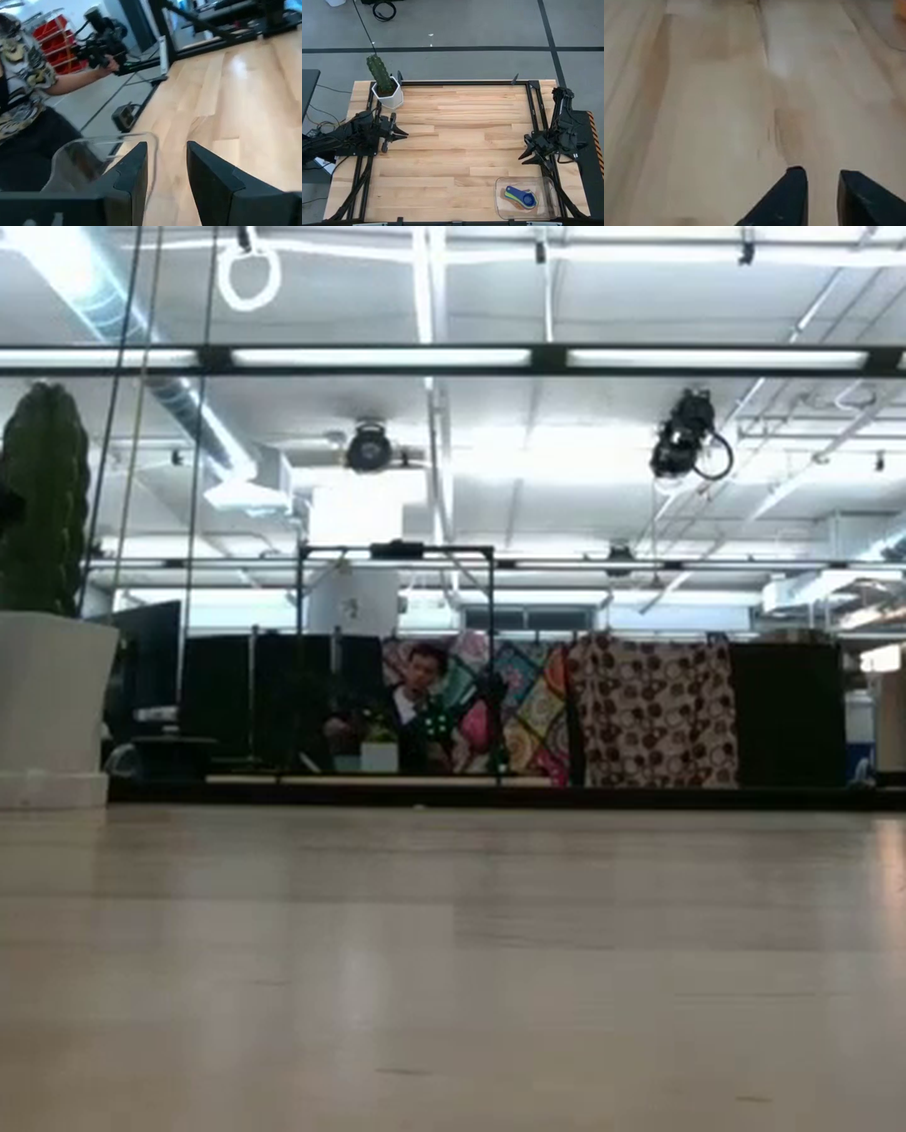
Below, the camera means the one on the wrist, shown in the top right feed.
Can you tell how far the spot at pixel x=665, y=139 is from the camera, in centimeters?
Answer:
36.9 cm
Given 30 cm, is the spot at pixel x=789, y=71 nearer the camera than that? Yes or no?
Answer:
no
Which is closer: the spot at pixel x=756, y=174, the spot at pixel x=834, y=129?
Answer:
the spot at pixel x=756, y=174
